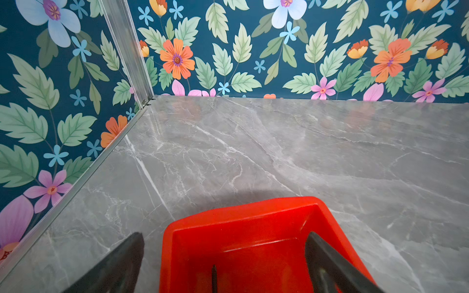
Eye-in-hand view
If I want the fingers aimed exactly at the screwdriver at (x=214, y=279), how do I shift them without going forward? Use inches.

left by 0.5 inches / down by 3.2 inches

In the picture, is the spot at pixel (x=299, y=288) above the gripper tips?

no

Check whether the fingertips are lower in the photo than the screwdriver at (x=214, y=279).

no

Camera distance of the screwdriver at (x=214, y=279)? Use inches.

5.9 inches

